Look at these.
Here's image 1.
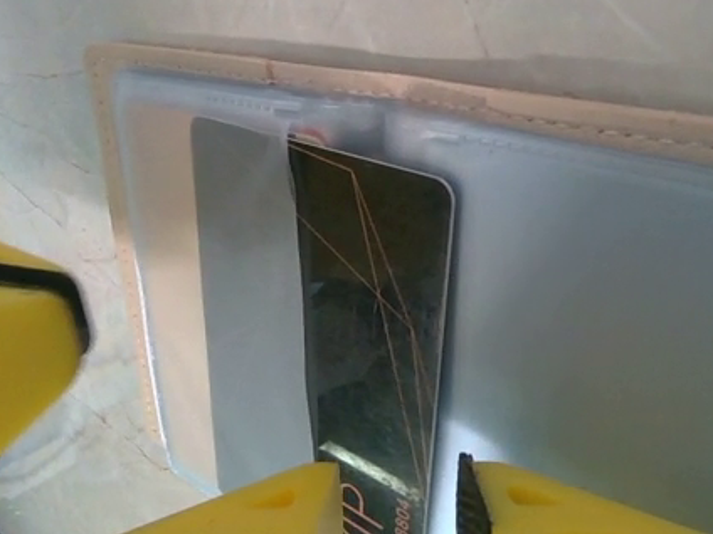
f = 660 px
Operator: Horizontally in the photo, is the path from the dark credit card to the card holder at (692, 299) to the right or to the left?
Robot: right
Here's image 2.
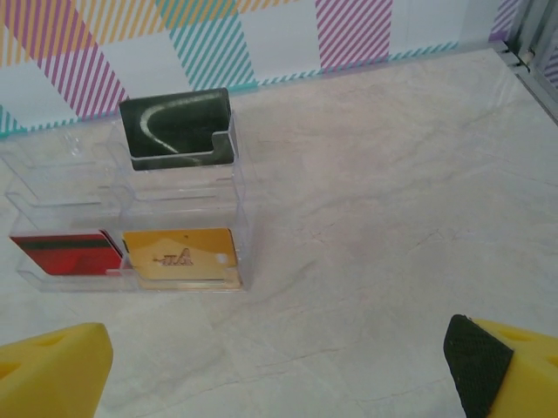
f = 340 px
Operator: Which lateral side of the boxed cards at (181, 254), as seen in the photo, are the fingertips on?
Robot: right
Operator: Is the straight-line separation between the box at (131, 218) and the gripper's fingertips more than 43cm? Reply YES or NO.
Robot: NO
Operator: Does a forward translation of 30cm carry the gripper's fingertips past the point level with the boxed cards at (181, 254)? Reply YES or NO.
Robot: YES
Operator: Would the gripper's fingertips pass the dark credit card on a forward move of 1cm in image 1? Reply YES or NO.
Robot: NO
